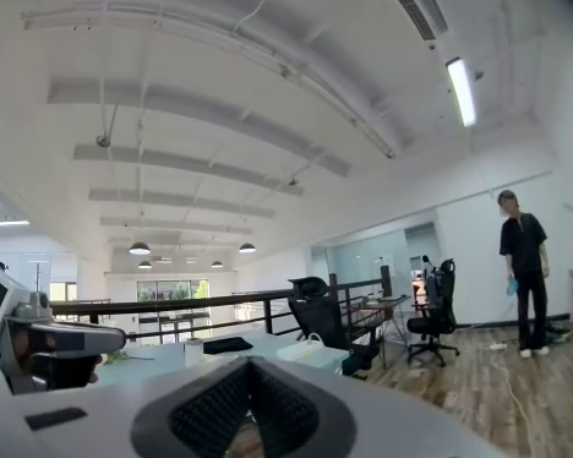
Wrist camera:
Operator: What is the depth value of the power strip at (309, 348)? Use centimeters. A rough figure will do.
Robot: Close to 71 cm.
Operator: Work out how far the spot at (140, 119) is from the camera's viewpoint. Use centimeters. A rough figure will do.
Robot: The spot at (140, 119) sits about 188 cm away.
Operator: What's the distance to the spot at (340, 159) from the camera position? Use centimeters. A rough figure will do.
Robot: That's 427 cm.
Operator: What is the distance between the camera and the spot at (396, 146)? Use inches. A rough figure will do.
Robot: Roughly 136 in.
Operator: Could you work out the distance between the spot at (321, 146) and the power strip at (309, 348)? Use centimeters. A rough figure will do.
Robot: 385 cm
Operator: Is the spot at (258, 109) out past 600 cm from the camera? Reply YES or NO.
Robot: NO
